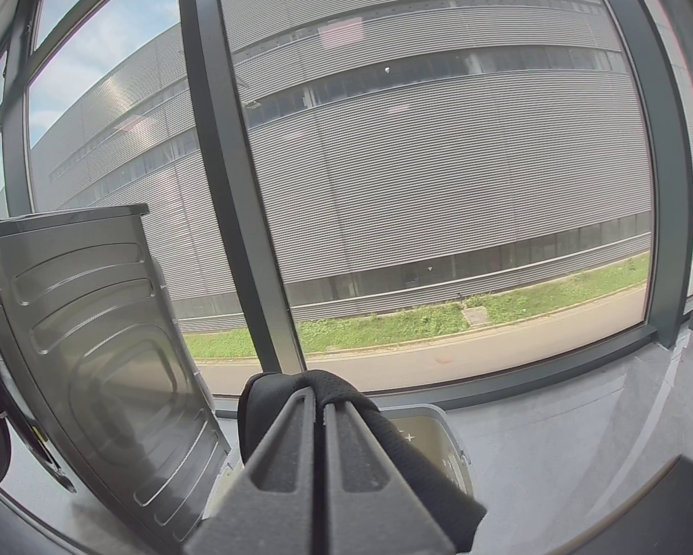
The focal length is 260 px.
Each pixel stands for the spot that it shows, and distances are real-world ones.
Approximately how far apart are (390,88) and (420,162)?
0.217 metres

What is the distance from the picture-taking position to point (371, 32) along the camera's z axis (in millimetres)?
546

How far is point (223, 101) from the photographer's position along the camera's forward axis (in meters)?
0.562

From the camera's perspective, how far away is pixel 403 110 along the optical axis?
618mm

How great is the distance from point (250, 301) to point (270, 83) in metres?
0.631

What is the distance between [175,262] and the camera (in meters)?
0.821

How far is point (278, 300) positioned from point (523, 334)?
817 mm

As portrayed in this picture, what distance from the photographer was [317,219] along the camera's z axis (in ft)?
2.428

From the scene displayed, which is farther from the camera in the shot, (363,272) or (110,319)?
(363,272)

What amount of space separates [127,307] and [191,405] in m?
0.299

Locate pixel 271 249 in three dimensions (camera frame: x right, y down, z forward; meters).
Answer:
(-0.227, -0.085, 0.773)

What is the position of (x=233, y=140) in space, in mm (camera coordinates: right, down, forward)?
(-300, -373, 609)

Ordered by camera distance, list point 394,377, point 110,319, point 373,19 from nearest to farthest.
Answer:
point 110,319 → point 373,19 → point 394,377

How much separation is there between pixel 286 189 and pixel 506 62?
2.489ft

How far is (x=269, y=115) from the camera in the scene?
0.638 meters

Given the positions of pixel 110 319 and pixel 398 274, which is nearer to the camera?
pixel 110 319

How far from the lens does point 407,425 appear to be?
1.458ft

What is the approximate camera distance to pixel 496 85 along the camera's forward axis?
22.58 inches

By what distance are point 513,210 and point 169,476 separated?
43.84 inches

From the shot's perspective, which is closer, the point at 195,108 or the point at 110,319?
the point at 110,319

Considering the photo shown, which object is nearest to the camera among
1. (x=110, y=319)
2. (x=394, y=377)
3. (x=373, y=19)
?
(x=110, y=319)

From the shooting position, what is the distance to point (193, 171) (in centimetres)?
71.0

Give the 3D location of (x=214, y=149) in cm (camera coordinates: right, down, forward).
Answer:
(-33.1, -32.7, 56.5)
